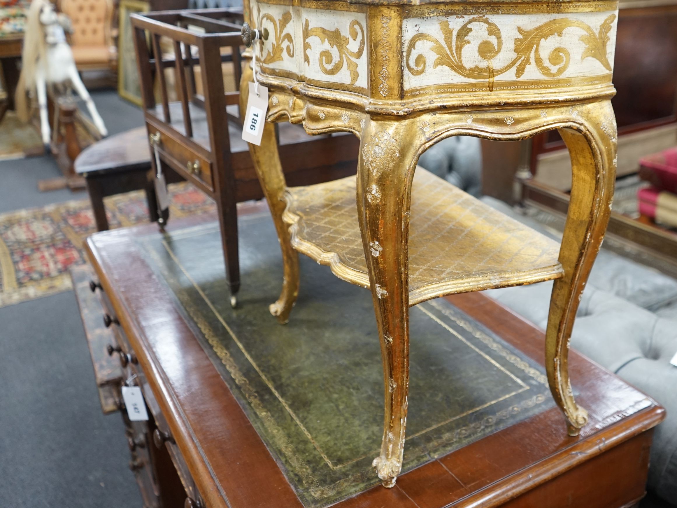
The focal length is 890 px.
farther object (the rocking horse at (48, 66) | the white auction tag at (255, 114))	the rocking horse
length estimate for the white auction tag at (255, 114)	0.1 metres
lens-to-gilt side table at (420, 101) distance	1.0 metres
